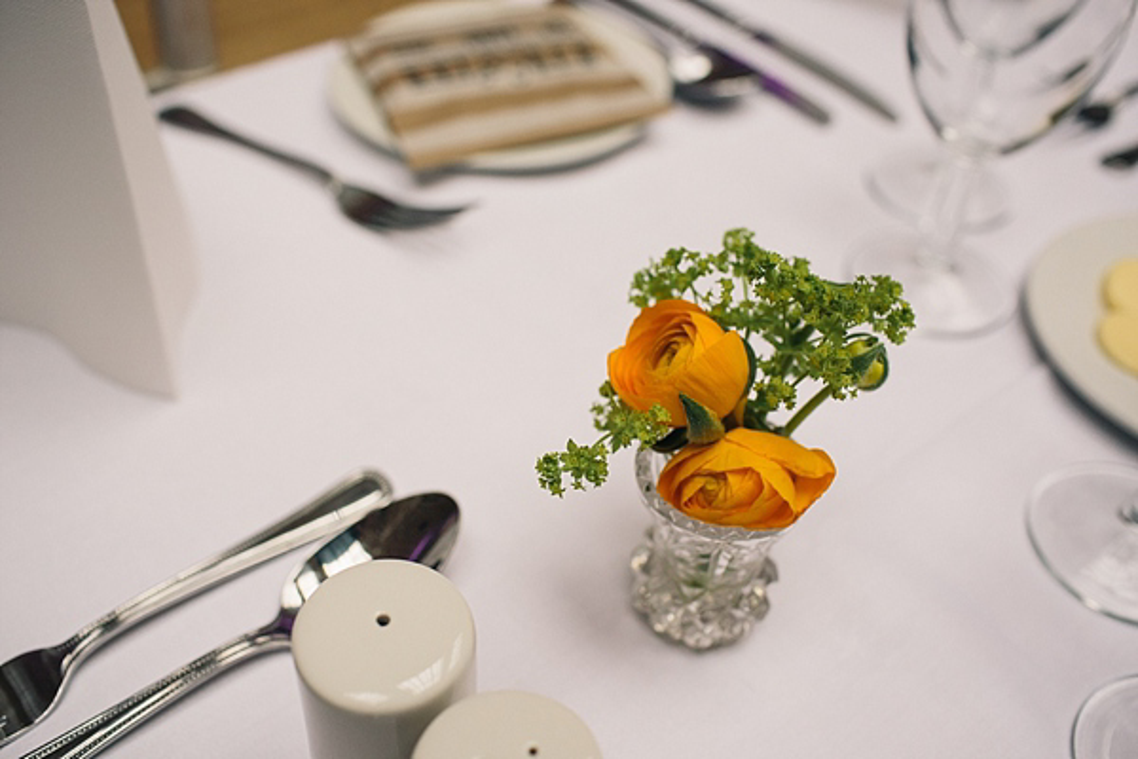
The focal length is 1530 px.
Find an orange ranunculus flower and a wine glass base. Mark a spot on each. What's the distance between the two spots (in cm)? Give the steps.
Orange ranunculus flower: at (746, 481), depth ≈ 49.7 cm
Wine glass base: at (939, 285), depth ≈ 70.8 cm
Offset in the image plane ≈ 13.7 cm
Depth offset = 70.8 - 49.7 = 21.1 cm
Straight-line distance = √(offset in the image plane² + depth offset²) = √(13.7² + 21.1²) = 25.2 cm
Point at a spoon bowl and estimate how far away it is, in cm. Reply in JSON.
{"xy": [710, 74], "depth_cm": 79.7}
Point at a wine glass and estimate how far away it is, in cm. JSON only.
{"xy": [920, 181], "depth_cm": 76.7}
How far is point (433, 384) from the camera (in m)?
0.639
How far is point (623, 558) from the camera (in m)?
0.585
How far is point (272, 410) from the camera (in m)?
0.623
